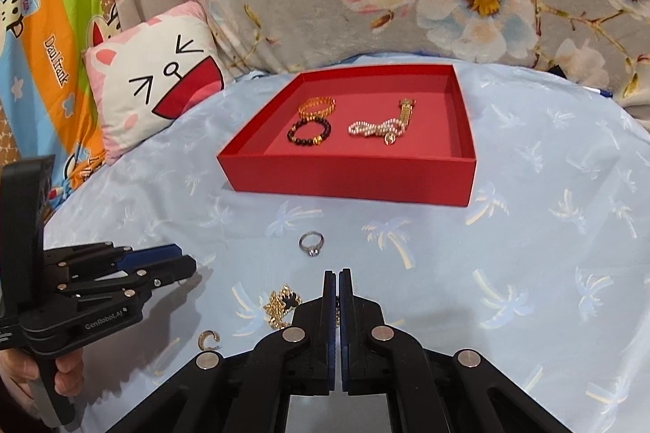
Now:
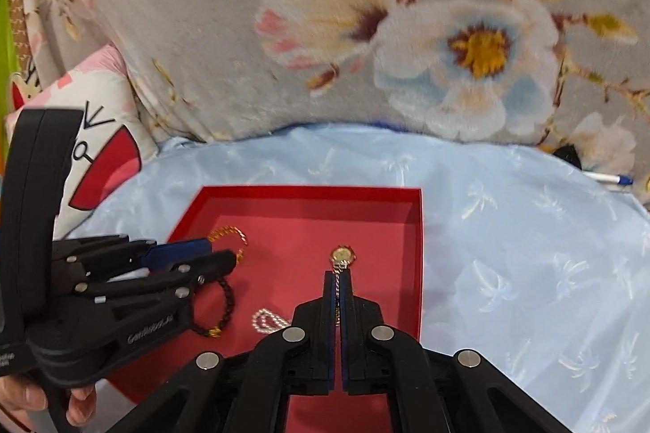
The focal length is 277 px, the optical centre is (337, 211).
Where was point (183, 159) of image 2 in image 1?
[266, 79]
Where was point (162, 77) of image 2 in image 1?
[251, 21]
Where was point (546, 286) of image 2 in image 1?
[544, 121]
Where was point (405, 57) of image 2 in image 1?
[436, 5]
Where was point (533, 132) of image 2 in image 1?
[527, 56]
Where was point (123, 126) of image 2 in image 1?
[209, 56]
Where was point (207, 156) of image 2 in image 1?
[288, 76]
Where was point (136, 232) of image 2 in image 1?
[228, 118]
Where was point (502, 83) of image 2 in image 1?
[499, 20]
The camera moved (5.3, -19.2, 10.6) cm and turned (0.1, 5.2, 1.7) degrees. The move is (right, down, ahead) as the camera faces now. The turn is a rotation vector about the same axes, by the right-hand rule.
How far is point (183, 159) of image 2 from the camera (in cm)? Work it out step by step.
In image 1: (266, 79)
Lens distortion: too large to triangulate
Depth by eye ≈ 41.6 cm
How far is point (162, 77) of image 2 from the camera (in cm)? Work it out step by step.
In image 1: (251, 21)
Lens distortion: too large to triangulate
Depth by eye ≈ 37.3 cm
